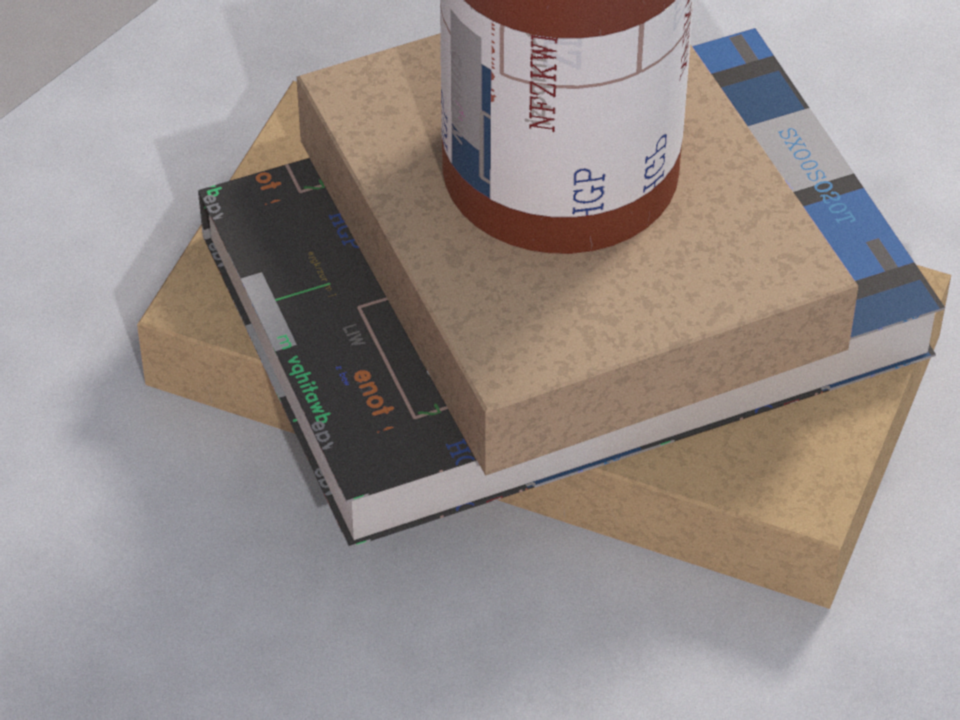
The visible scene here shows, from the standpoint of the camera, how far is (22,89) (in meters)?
2.08

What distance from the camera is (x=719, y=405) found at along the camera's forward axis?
0.80 m

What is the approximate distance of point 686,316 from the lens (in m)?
0.77

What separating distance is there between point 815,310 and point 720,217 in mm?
39

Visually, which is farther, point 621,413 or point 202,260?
point 202,260

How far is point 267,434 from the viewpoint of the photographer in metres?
0.84

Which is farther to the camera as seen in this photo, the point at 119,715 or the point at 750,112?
the point at 750,112

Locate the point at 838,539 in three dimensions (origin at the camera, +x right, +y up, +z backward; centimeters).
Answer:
(9.7, -4.9, -77.9)

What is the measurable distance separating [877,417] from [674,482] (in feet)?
0.20

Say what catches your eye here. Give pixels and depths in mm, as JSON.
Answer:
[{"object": "box", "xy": [584, 314], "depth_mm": 765}]

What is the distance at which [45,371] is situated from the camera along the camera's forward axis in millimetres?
855

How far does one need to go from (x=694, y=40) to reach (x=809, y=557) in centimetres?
22.7

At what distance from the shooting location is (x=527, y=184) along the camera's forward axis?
2.493 ft

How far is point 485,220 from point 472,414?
5.7cm

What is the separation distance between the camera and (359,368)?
2.592 ft

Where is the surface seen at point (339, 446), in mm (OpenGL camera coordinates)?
(-38, -23, -772)

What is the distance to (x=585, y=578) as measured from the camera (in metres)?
0.81
